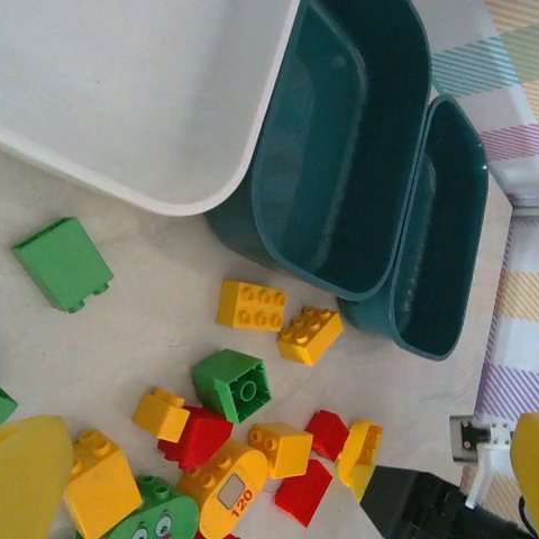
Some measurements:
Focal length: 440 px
**does the gripper's pointing line pass within 1.8 in of the small green brick located at <60, 257>**
no

**Give me the depth of the small green brick located at <60, 257>.**
8.6 in

**Left or right: which way must the jaws travel to line up with the white container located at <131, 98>?**
left

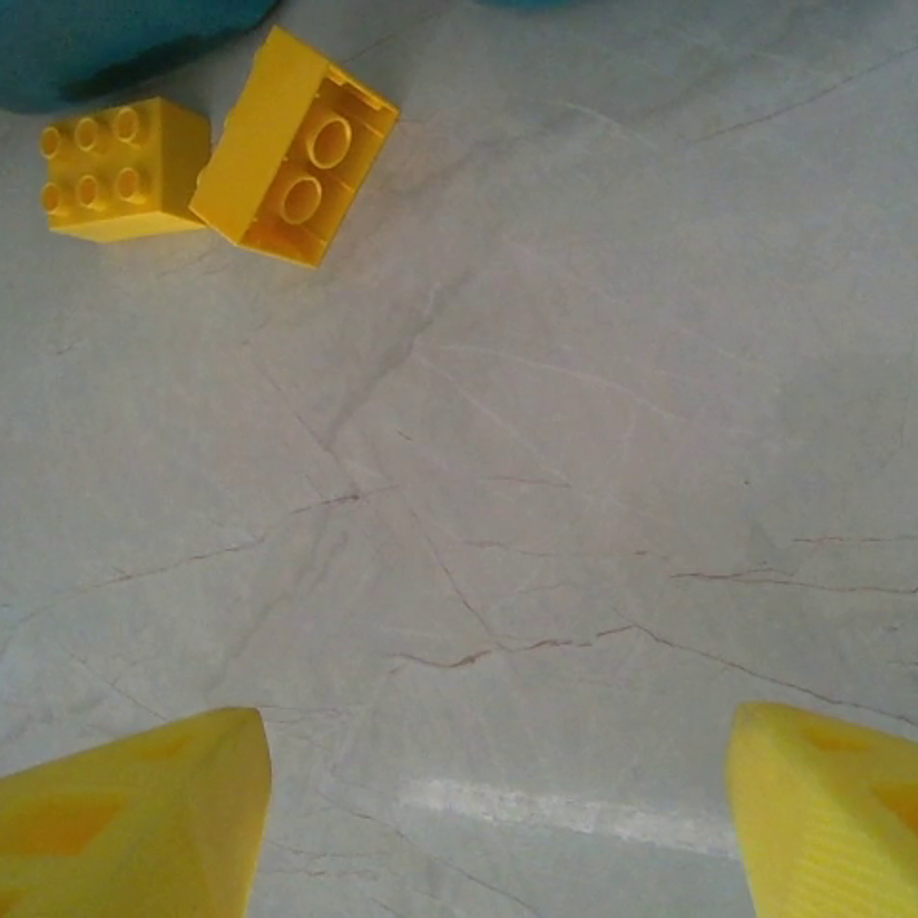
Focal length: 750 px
**Give me the depth of the yellow lego located at <306, 129>.**
7.0 in

**Left or right: which way must the jaws travel to line up with the yellow lego located at <306, 129>?**
left

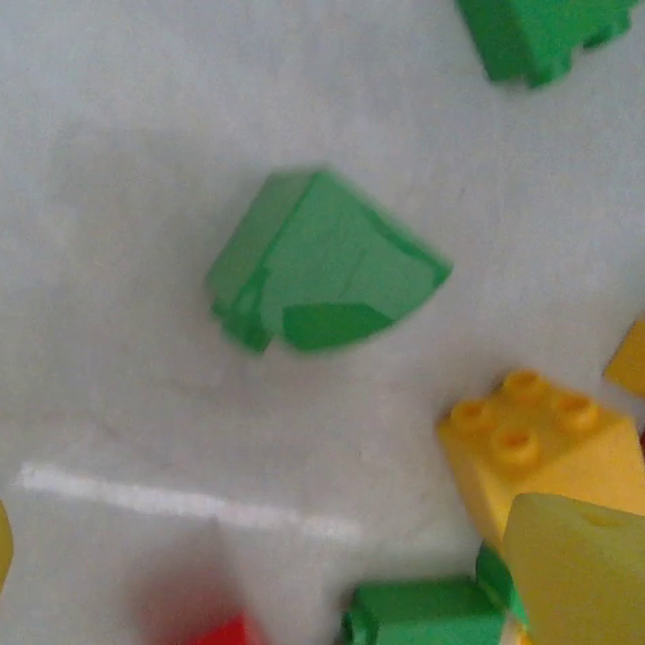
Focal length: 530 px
**Give me the depth of the green lego located at <316, 269>.**
3.5 in

**Left or right: which way must the jaws travel to line up with the big yellow brick located at <536, 437>?**
right

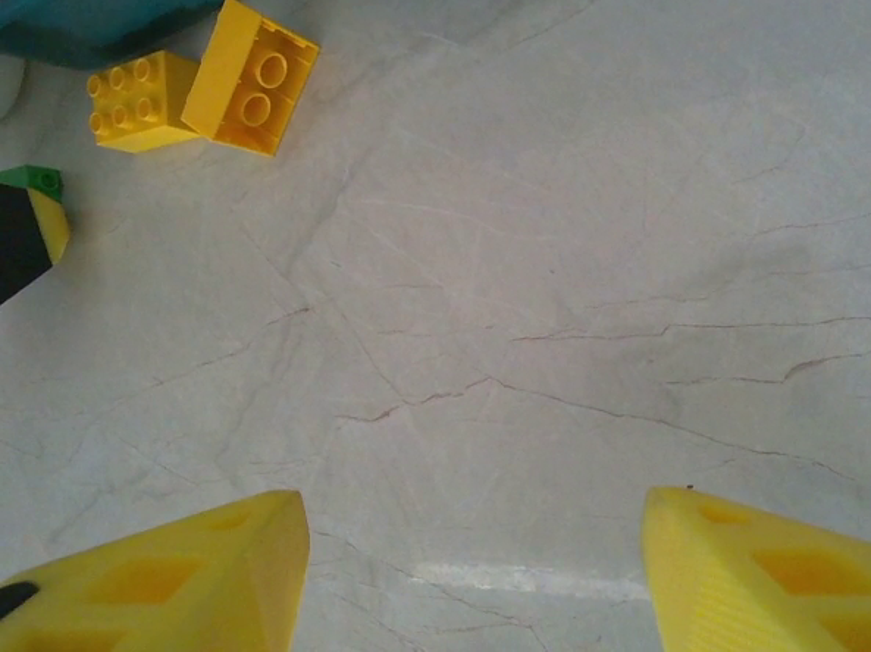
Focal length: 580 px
**Give me the depth of the yellow lego located at <256, 65>.**
8.2 in

**Left or right: which way must the jaws travel to line up with the yellow lego located at <256, 65>?**
left

